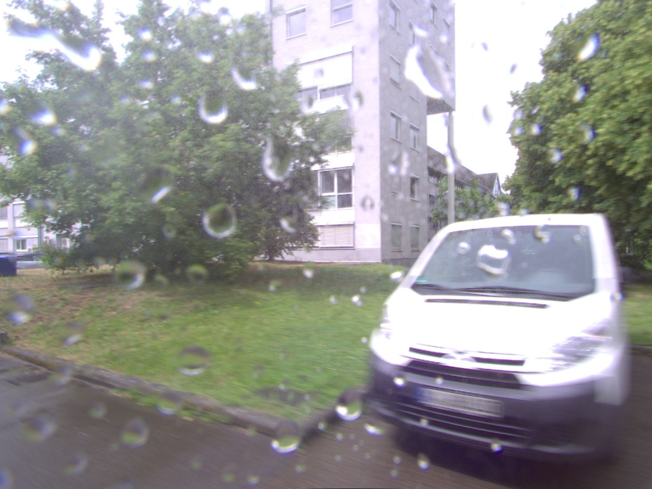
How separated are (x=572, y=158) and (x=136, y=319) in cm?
1386

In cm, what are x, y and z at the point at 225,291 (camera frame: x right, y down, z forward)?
(-227, 103, 921)

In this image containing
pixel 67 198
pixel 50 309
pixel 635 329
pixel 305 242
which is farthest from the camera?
pixel 305 242

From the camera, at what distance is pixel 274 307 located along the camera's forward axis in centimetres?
808

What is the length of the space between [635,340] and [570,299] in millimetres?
4194

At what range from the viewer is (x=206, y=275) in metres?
10.0

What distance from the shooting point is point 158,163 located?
8.08m

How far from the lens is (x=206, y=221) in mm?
11310

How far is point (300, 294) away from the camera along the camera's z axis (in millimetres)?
9281

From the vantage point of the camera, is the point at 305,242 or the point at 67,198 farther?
the point at 305,242

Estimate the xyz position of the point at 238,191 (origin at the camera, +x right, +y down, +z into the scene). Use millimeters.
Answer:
(-2012, -1186, 9446)

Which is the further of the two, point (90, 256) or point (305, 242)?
point (305, 242)

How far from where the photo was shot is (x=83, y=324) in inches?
290

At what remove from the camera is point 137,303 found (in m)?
8.30

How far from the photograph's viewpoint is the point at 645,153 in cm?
1000

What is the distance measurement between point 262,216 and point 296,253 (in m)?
14.4

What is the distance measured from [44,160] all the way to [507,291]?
11.3 m

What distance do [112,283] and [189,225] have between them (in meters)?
2.16

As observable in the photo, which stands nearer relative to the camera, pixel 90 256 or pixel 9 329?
pixel 9 329

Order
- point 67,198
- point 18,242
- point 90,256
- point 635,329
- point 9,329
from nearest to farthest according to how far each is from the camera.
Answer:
point 635,329 → point 9,329 → point 67,198 → point 90,256 → point 18,242

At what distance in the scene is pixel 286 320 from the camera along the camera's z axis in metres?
7.35

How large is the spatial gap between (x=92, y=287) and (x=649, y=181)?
14.7 m

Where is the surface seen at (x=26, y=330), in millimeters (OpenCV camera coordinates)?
(-5194, 1438, 7267)
